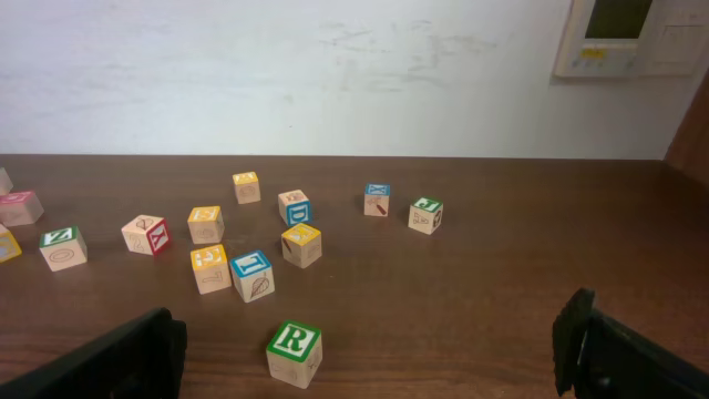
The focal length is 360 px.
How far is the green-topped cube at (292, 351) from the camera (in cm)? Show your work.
True size ≈ 4.0 cm
Edge pixels: (270, 343), (319, 362)
Size in the image = √((319 - 270)² + (362 - 343)²) = 53 px
Depth = focal length × true size / size in the image = 360 × 4.0 / 53 = 27.2 cm
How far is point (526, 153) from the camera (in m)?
0.629
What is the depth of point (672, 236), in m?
0.428
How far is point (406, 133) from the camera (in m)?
0.609
